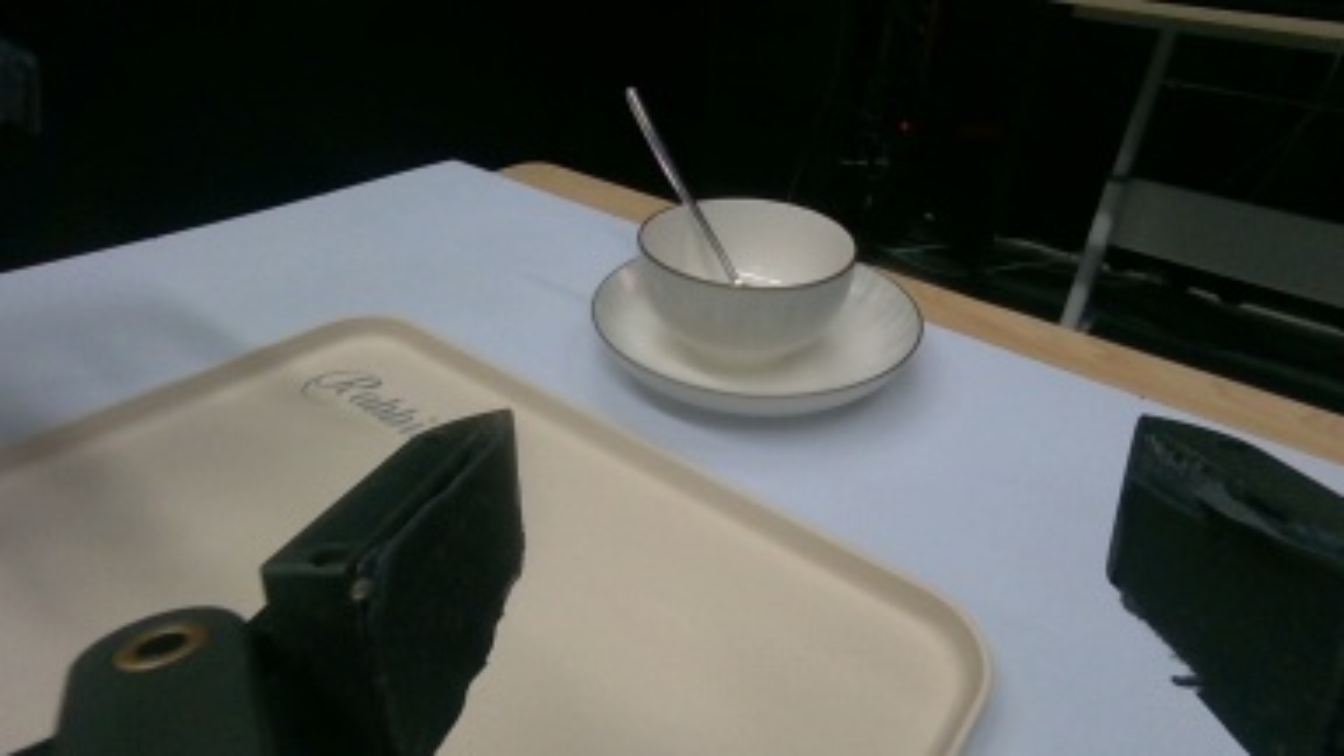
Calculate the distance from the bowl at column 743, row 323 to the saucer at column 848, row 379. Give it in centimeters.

I'd say 7cm.

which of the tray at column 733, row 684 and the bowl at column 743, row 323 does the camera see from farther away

Farther: the bowl

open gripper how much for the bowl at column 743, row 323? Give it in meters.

0.10m, roughly.

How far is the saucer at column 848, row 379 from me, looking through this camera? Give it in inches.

Around 16in.

